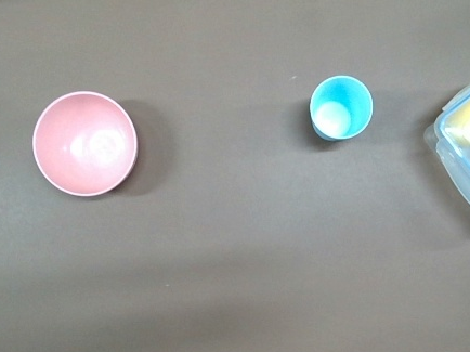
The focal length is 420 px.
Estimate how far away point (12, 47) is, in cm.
59.1
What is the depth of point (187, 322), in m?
0.608
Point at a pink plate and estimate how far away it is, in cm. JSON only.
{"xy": [85, 135], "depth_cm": 58.4}
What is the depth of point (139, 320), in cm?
60.9
